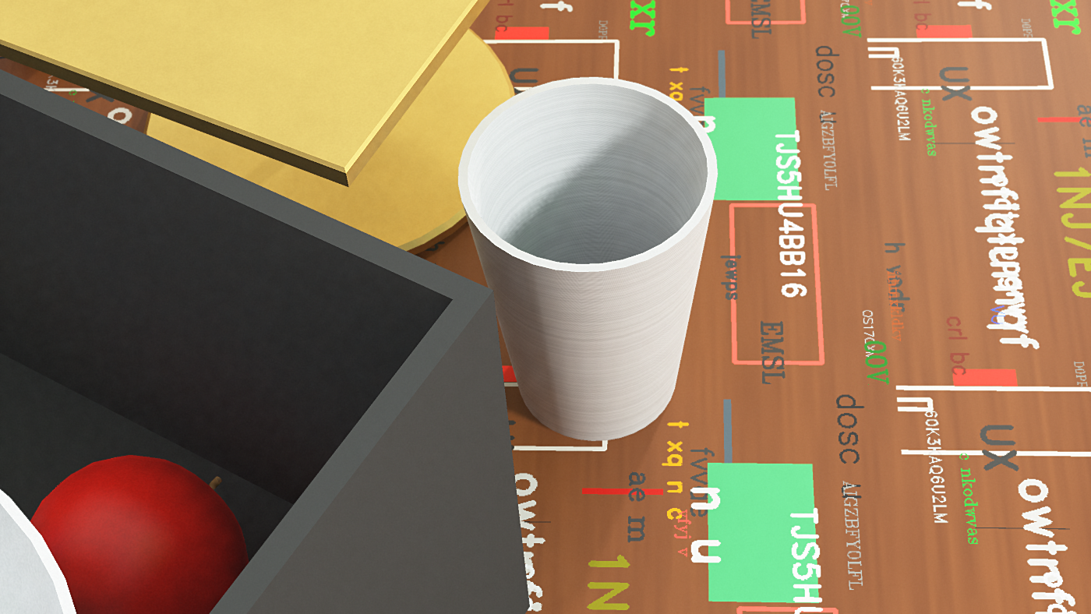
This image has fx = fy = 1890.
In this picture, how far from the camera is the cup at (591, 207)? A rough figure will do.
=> Estimated at 65cm.
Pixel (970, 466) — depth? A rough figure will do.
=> It's about 65cm away.
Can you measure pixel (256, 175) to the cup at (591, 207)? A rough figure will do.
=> Around 15cm.
